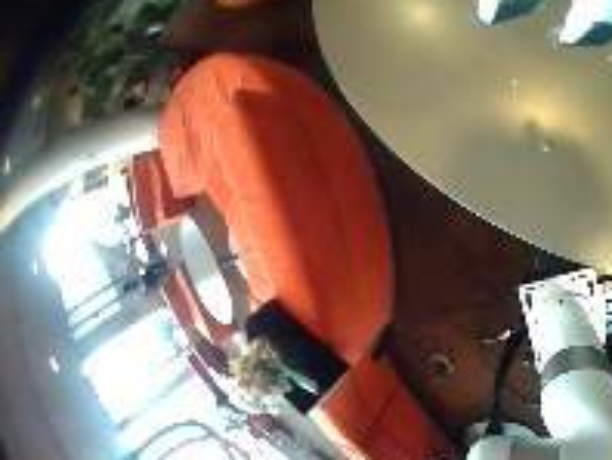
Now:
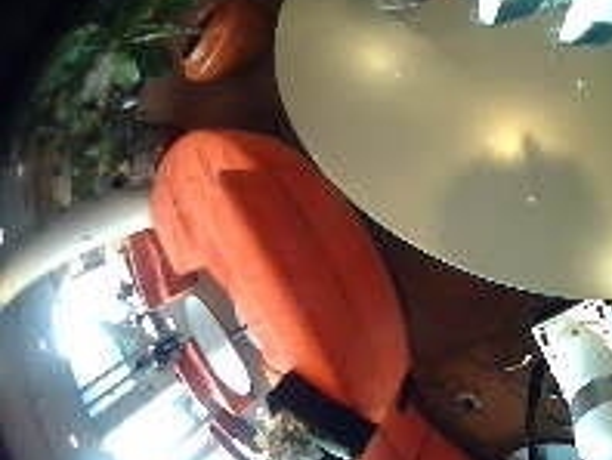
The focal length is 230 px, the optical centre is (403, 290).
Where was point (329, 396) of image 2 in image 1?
[306, 329]
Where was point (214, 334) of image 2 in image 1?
[205, 262]
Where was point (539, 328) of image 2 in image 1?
[526, 288]
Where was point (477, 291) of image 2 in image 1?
[472, 257]
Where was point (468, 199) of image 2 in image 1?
[480, 137]
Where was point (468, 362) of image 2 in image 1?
[449, 326]
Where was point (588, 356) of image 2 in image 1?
[569, 326]
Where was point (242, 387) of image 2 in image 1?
[225, 316]
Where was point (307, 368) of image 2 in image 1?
[290, 298]
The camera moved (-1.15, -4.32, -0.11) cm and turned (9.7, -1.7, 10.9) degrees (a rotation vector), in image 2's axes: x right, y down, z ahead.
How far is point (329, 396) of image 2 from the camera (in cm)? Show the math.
Match in image 1: (306, 329)
Lens distortion: too large to triangulate
Estimated depth ≈ 72.2 cm
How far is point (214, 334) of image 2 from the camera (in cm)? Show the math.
Match in image 1: (205, 262)
Lens distortion: too large to triangulate
Estimated depth ≈ 131.0 cm
